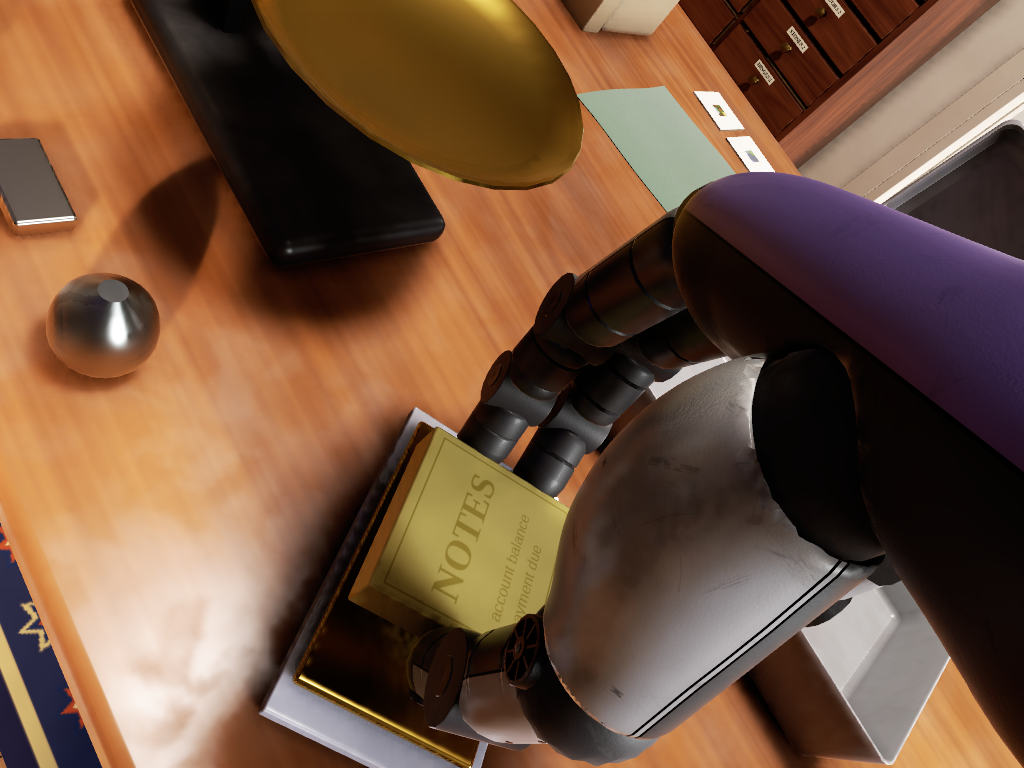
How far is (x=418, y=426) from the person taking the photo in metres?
0.34

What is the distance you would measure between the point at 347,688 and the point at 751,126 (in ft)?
2.35

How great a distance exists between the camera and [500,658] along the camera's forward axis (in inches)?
7.35

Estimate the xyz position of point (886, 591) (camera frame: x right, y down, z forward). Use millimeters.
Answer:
(256, 142, 491)

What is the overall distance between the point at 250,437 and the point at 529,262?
22.4 centimetres

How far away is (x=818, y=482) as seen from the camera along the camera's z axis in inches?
4.62

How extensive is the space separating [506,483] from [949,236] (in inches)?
8.22

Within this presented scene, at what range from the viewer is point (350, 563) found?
294mm

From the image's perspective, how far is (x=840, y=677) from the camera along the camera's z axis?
433mm

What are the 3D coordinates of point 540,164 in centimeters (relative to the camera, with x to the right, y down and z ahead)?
(1.3, -9.8, 32.1)

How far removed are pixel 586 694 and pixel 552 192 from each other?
1.372 ft

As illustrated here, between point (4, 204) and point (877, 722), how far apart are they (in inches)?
19.14

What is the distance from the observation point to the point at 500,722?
187mm

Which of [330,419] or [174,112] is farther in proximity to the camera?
[174,112]

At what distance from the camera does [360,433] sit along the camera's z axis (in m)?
0.34

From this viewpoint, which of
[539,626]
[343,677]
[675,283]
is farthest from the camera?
[343,677]

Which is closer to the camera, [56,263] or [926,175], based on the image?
[56,263]

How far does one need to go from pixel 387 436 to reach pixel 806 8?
1.86m

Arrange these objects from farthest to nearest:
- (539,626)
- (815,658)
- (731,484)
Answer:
(815,658), (539,626), (731,484)

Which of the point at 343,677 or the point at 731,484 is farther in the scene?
the point at 343,677

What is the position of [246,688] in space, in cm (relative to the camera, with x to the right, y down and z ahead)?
(-9.7, 11.2, 26.4)

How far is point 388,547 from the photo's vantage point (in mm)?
263

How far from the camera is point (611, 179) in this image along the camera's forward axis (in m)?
0.57
